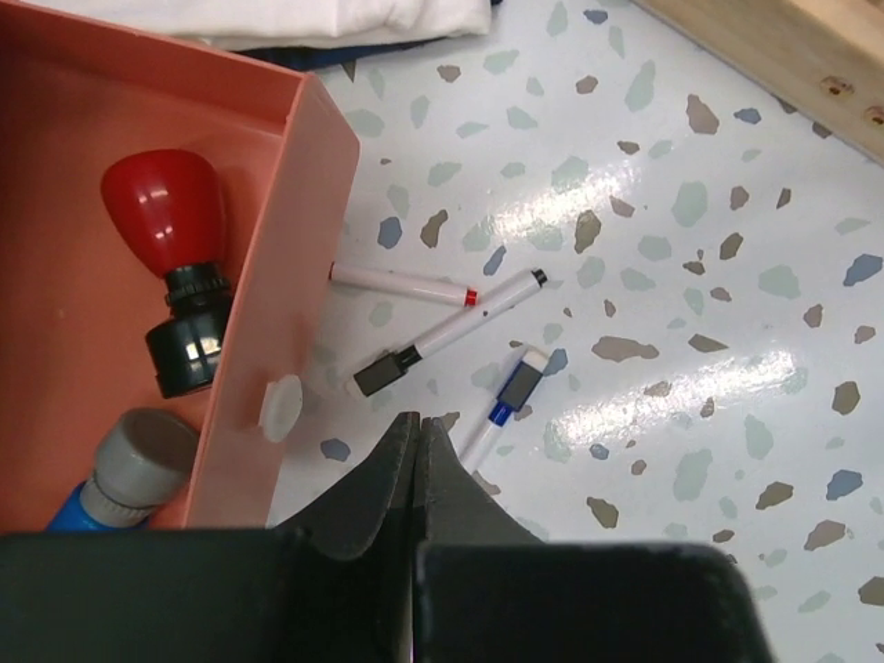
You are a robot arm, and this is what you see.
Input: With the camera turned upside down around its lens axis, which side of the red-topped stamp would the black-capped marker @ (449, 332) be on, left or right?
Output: left
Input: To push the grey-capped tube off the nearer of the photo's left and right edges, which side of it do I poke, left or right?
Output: right
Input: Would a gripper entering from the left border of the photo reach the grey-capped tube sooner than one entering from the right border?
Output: yes
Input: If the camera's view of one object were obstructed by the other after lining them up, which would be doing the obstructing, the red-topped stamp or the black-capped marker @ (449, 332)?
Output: the red-topped stamp
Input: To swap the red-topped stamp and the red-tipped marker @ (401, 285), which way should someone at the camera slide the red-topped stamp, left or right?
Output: right
